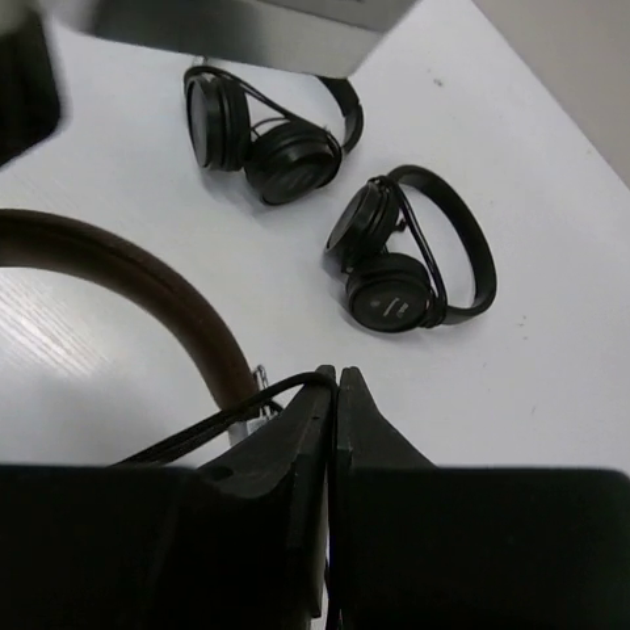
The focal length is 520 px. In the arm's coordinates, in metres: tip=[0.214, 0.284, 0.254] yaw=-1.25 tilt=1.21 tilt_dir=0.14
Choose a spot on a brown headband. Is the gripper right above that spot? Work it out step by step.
Brown headband: at (26, 239)
Where the gripper would land: (204, 430)
Gap right in the image ≈ -0.087 m
Gap up in the image ≈ 0.037 m
Image right, in the arm's axes = (cos(yaw), sin(yaw)) = (cos(-1.25), sin(-1.25)) = (0.315, -0.949)
Image up, in the arm's axes = (-sin(yaw), cos(yaw)) = (0.949, 0.315)
Move = gap right * image right + gap up * image up = -0.087 * (0.315, -0.949) + 0.037 * (0.949, 0.315) = (0.008, 0.094) m
Target = tip + move = (0.214, 0.284) + (0.008, 0.094) = (0.222, 0.378) m
Distance to move = sqrt(0.008^2 + 0.094^2) = 0.094 m
Lined up (within 0.02 m)? 0.094 >= 0.02, so no
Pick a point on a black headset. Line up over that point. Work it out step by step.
Black headset: at (295, 158)
Where the gripper would land: (204, 430)
Gap right in the image ≈ 0.038 m
Gap up in the image ≈ 0.190 m
Image right, in the arm's axes = (cos(yaw), sin(yaw)) = (cos(-1.25), sin(-1.25)) = (0.315, -0.949)
Image up, in the arm's axes = (-sin(yaw), cos(yaw)) = (0.949, 0.315)
Move = gap right * image right + gap up * image up = 0.038 * (0.315, -0.949) + 0.190 * (0.949, 0.315) = (0.192, 0.024) m
Target = tip + move = (0.214, 0.284) + (0.192, 0.024) = (0.406, 0.308) m
Distance to move = sqrt(0.192^2 + 0.024^2) = 0.193 m
Lined up already (within 0.02 m)? 0.193 >= 0.02, so no
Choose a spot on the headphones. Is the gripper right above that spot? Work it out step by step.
Headphones: at (391, 298)
Where the gripper would land: (204, 430)
Gap right in the image ≈ 0.125 m
Gap up in the image ≈ 0.102 m
Image right, in the arm's axes = (cos(yaw), sin(yaw)) = (cos(-1.25), sin(-1.25)) = (0.315, -0.949)
Image up, in the arm's axes = (-sin(yaw), cos(yaw)) = (0.949, 0.315)
Move = gap right * image right + gap up * image up = 0.125 * (0.315, -0.949) + 0.102 * (0.949, 0.315) = (0.136, -0.086) m
Target = tip + move = (0.214, 0.284) + (0.136, -0.086) = (0.350, 0.198) m
Distance to move = sqrt(0.136^2 + (-0.086)^2) = 0.161 m
Lined up (within 0.02 m)? 0.161 >= 0.02, so no
